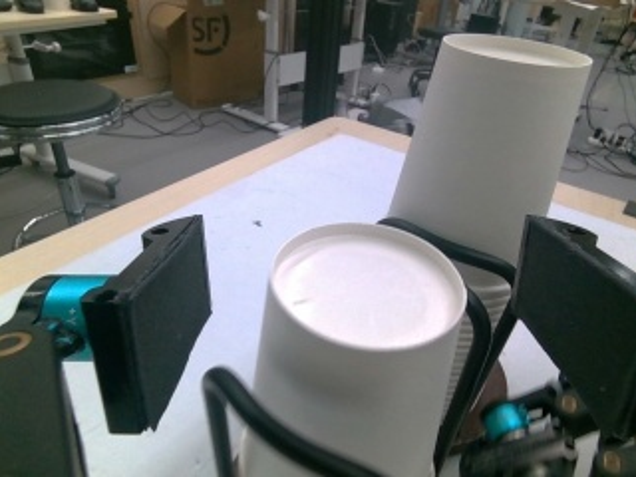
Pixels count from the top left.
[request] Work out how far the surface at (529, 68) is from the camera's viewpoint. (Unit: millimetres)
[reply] Close to 143 millimetres.
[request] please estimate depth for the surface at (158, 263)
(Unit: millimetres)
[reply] Around 78 millimetres.
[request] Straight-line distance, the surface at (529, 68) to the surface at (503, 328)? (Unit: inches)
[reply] My estimate is 4.1 inches.
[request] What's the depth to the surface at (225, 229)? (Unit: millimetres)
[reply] About 400 millimetres.
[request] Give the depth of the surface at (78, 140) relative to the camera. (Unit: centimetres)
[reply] 203.0 centimetres or so.
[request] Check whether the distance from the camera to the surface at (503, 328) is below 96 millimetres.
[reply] no
